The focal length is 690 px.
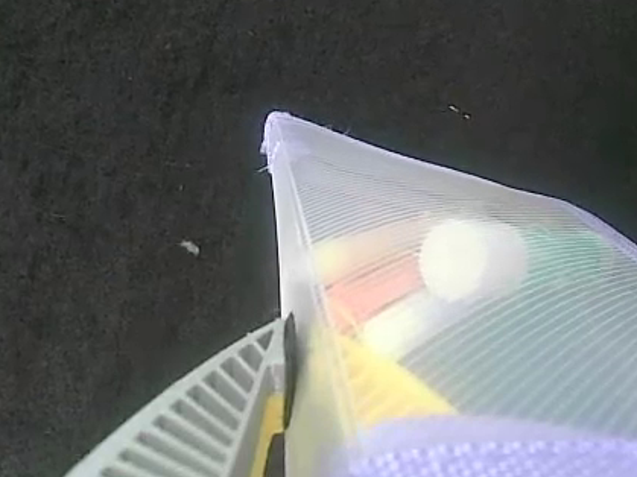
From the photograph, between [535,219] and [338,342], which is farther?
[535,219]

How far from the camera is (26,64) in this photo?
10.69 inches

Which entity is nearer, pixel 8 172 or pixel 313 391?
pixel 313 391

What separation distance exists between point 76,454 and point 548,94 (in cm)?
23.7

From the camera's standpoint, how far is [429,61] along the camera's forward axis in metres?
0.277

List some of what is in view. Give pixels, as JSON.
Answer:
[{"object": "mesh", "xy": [581, 338]}, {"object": "purple band", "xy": [581, 468]}]

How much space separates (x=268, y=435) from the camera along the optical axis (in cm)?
11.0

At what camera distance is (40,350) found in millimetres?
277

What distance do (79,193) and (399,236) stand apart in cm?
12.7

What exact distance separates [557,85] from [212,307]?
167 millimetres

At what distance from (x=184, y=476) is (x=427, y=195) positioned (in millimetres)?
184

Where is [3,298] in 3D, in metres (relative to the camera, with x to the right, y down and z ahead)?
(-0.120, 0.023, 0.276)

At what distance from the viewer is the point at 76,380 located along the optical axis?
0.278m

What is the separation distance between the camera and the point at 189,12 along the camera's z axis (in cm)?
27.3

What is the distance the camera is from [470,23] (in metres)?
0.277

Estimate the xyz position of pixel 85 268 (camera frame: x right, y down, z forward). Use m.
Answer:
(-0.090, 0.011, 0.276)

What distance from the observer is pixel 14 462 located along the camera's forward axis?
279 millimetres

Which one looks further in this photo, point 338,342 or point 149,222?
point 149,222
